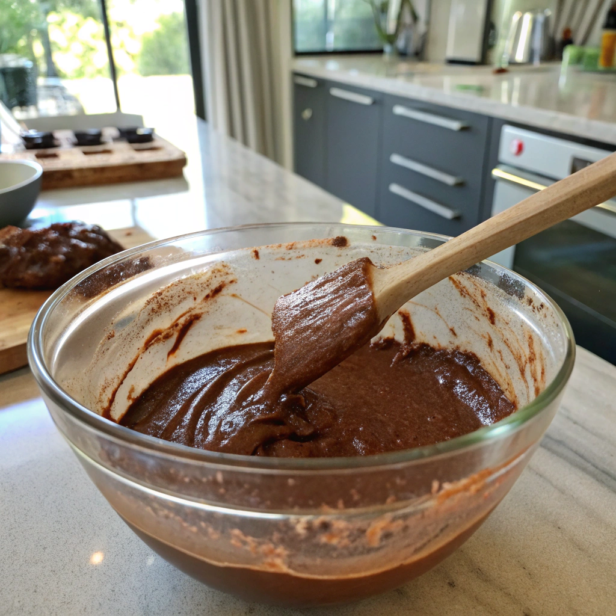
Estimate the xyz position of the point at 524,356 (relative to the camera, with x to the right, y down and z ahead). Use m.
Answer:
(0.24, 0.05, 0.64)

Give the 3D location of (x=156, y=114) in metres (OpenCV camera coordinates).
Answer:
(-0.97, -1.23, 3.62)

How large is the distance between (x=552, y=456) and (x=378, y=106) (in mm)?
2408

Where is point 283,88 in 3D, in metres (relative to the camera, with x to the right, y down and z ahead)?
(-0.16, -1.43, 3.71)

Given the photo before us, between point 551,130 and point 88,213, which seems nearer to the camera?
point 88,213

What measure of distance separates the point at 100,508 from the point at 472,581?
0.38 metres

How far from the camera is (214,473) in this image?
0.36 m

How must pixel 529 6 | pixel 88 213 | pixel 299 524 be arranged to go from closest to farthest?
pixel 299 524 → pixel 88 213 → pixel 529 6

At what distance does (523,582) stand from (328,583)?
0.64 ft

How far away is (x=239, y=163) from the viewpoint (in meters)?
1.88

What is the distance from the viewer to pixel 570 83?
238 cm

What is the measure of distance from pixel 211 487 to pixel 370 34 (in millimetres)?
4100

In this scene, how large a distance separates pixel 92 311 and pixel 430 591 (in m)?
0.47

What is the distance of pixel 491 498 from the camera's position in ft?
1.47

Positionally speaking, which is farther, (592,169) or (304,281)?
(304,281)

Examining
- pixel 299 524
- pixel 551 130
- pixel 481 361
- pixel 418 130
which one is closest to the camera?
pixel 299 524

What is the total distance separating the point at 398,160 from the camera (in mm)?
2686

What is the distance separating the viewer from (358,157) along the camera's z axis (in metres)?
3.08

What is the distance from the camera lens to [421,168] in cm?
250

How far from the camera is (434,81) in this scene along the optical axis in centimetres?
254

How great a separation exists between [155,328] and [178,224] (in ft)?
2.07

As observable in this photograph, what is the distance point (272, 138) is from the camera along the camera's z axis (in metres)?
3.88
